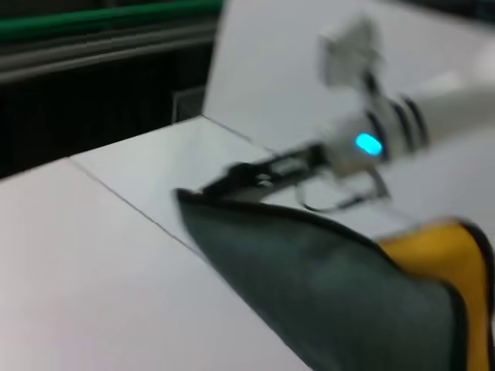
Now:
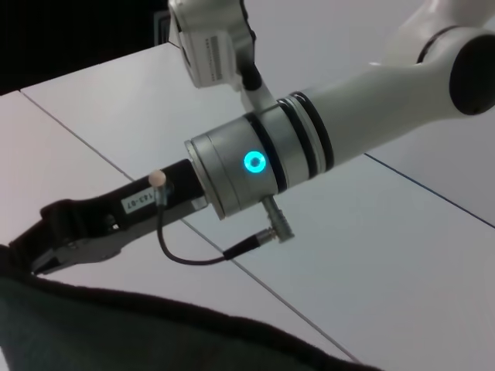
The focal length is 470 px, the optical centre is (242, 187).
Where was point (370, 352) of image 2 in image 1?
out of view
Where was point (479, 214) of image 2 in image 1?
out of view
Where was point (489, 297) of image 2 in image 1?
out of view
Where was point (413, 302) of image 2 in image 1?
out of view
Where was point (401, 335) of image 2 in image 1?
out of view
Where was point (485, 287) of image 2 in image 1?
out of view
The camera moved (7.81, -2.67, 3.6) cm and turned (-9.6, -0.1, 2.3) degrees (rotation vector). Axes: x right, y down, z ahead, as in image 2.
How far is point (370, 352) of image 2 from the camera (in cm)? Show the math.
In image 1: out of view, so can't triangulate
Depth by eye: about 58.2 cm
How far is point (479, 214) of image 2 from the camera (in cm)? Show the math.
In image 1: out of view, so can't triangulate
Depth by eye: about 78.3 cm
